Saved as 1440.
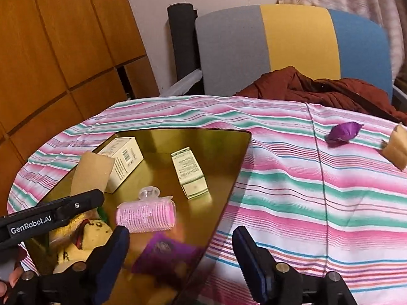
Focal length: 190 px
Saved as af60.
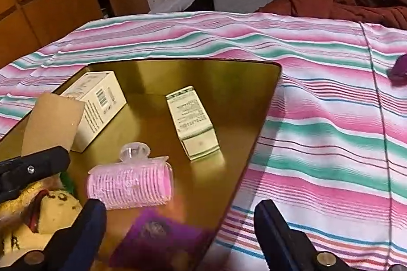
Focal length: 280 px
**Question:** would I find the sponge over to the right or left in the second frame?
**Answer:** Left

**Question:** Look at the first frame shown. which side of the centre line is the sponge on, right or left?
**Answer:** Left

